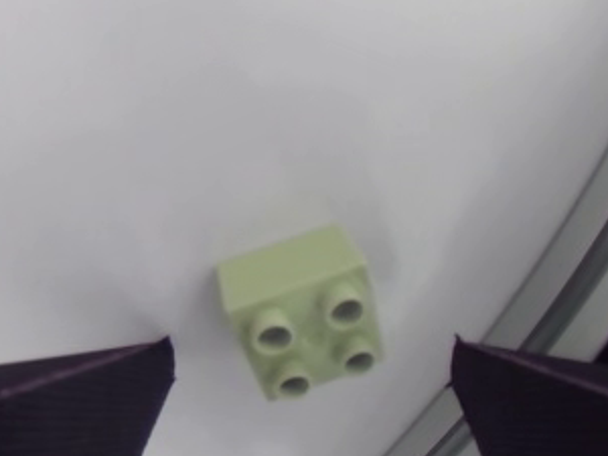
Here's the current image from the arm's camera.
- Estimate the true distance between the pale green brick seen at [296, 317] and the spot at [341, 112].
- 4.6 centimeters
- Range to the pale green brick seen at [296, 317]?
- 9.6 centimeters
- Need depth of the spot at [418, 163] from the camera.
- 11.0 centimeters
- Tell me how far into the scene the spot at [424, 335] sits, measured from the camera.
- 13.8 centimeters
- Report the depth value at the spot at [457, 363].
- 9.9 centimeters
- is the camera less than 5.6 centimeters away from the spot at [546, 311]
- nope
